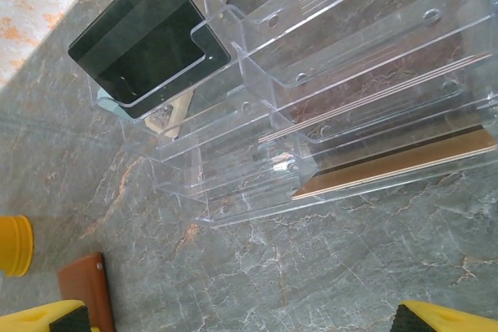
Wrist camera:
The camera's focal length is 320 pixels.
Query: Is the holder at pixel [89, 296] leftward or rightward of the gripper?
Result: left
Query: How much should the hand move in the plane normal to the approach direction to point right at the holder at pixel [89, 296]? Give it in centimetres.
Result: 15.7 left, 17.0 down
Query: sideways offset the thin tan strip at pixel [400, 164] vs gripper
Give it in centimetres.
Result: 8.3 right
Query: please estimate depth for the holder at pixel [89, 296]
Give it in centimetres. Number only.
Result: 33.3
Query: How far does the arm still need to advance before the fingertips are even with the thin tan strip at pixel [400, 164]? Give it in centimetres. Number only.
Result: 8.6
